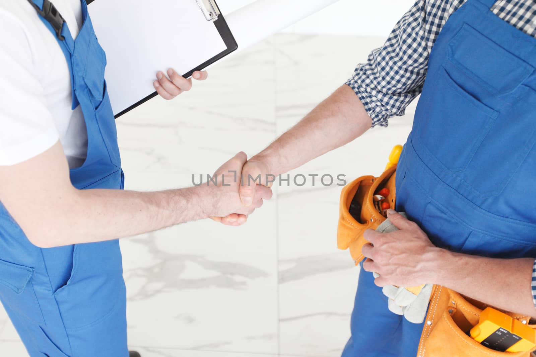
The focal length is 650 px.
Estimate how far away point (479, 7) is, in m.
0.775
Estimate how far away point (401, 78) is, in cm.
92.0
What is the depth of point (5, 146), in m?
0.688
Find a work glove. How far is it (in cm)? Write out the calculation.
Pixel: (402, 294)
Opposite edges: (383, 221), (415, 322)
Apparent size = √((415 − 383)² + (322 − 221)²) = 106 px
Physical size ≈ 14.4 cm
Depth = focal length × physical size ÷ apparent size = 650 × 14.4 ÷ 106 = 88.3 cm
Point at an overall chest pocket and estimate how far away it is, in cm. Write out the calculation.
Pixel: (452, 122)
Opposite edges: (440, 67), (462, 170)
Apparent size = √((462 − 440)² + (170 − 67)²) = 105 px
Physical size ≈ 13.0 cm
Depth = focal length × physical size ÷ apparent size = 650 × 13.0 ÷ 105 = 80.5 cm
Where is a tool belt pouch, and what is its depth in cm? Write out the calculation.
Pixel: (367, 210)
Opposite edges: (344, 249), (394, 165)
Apparent size = √((394 − 344)² + (249 − 165)²) = 98 px
Physical size ≈ 14.7 cm
Depth = focal length × physical size ÷ apparent size = 650 × 14.7 ÷ 98 = 97.5 cm
